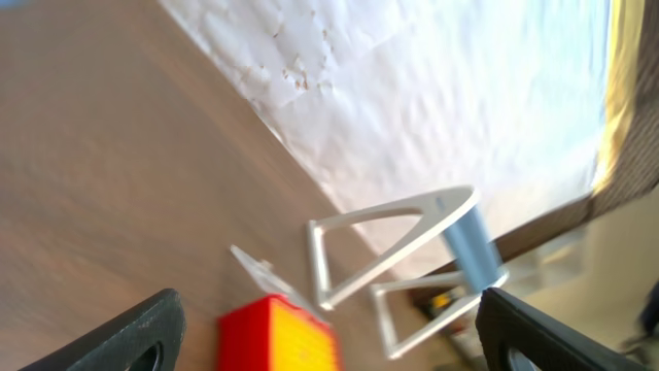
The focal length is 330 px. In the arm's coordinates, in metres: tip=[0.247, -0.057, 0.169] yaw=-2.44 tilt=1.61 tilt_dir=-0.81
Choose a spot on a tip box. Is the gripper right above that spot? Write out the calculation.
Tip box: pixel (278, 335)
Where the gripper would land: below the picture
Offset right in the picture ≈ 0.112 m
Offset up in the picture ≈ 0.133 m
Picture right, in the arm's axes = (cos(yaw), sin(yaw)) = (cos(-2.44), sin(-2.44)) = (-0.764, -0.645)
Picture up, in the arm's axes = (-sin(yaw), cos(yaw)) = (0.645, -0.764)
Move = offset right × picture right + offset up × picture up = 0.112 × (-0.764, -0.645) + 0.133 × (0.645, -0.764) = (0.000, -0.174) m
Target = tip + move = (0.247, -0.057) + (0.000, -0.174) = (0.247, -0.231) m
Length of the move = √(0.000² + (-0.174)²) = 0.174 m
Lined up (within 0.02 m)? 0.174 ≥ 0.02, so no
